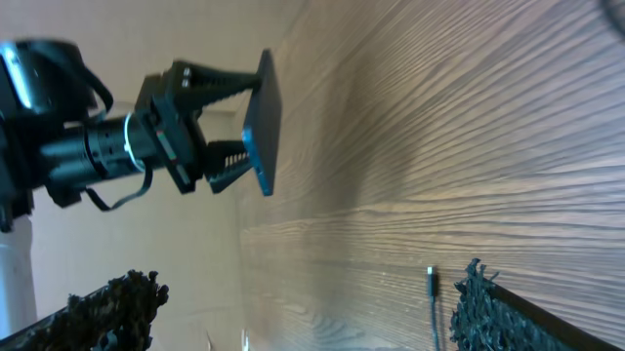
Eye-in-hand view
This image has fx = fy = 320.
Who is nearer to the camera, the surface at column 95, row 81 or the surface at column 518, row 262? Reply in plain English.
Answer:
The surface at column 518, row 262 is in front.
I'm wondering how far the surface at column 41, row 101 is from the surface at column 518, row 262. A rough figure will do. Reply in plain English.
Answer:
Looks like 16 in.
In this picture, how far from the camera is the surface at column 41, row 101? A rough figure will do. Reply in plain English.
Answer:
Maybe 10 in.
Next, the distance between the surface at column 576, row 87 and the surface at column 551, row 324. A rough figure will do. Reply in plain English.
Answer:
8 in or so.
